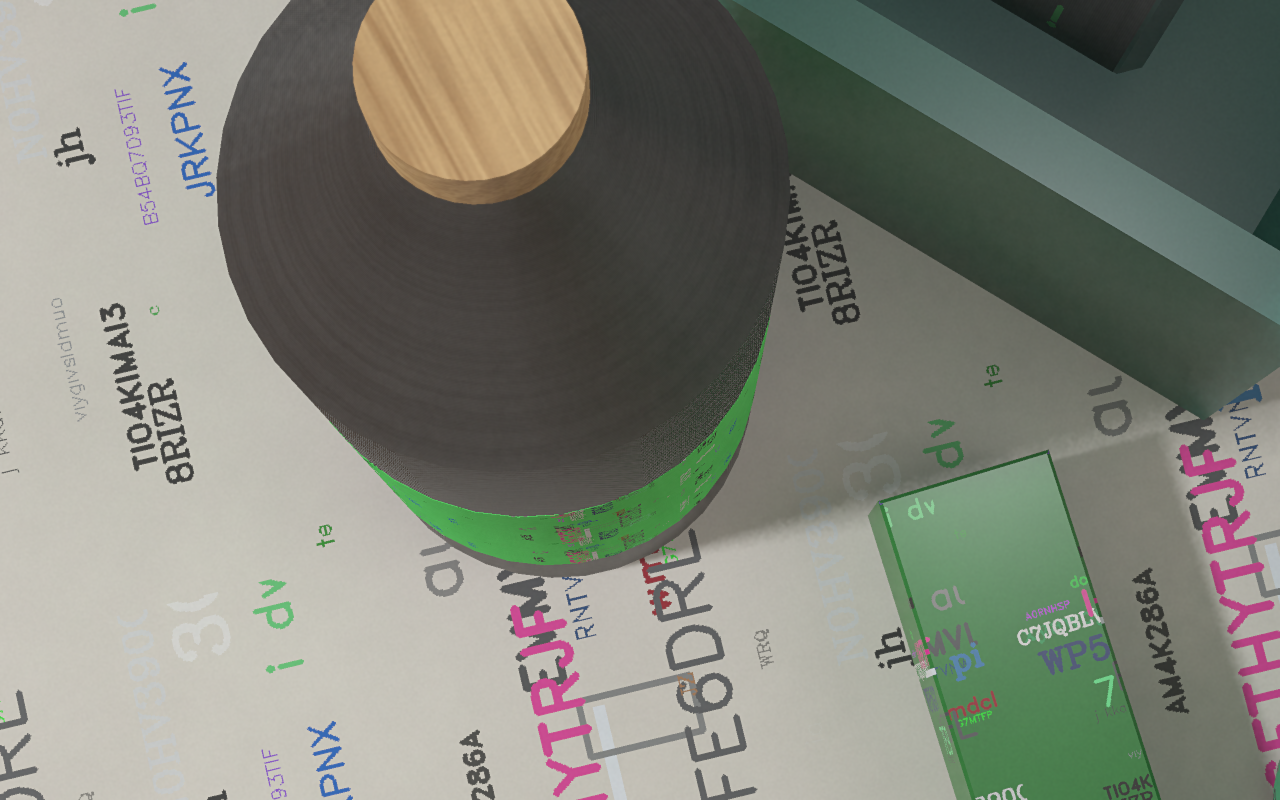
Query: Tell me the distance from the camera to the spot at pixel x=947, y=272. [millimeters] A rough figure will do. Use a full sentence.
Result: Measured from the camera, the spot at pixel x=947, y=272 is 707mm away.
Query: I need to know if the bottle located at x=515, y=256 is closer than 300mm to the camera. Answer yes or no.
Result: no
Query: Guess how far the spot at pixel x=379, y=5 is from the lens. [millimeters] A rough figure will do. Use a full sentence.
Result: The spot at pixel x=379, y=5 sits 397mm from the camera.
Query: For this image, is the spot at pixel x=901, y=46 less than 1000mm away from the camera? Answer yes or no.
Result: yes
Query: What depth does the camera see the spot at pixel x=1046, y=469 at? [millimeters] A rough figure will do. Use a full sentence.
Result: The image puts the spot at pixel x=1046, y=469 at a depth of 664mm.
